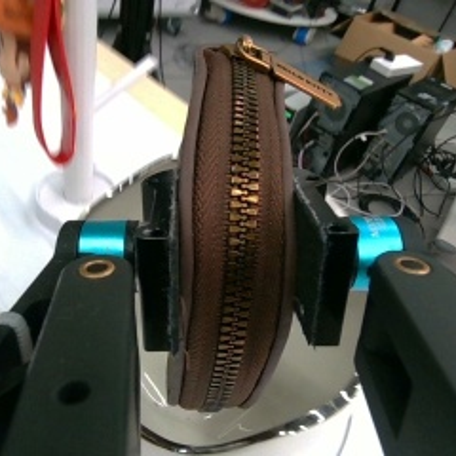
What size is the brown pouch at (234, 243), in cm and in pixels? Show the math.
Actual size ≈ 9.1 cm
Endpoints: (225, 406), (246, 61)
Apparent size = √((246 − 225)² + (406 − 61)²) = 346 px
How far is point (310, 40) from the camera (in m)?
2.66
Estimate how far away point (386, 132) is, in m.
1.46
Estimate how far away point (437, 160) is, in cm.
171.9
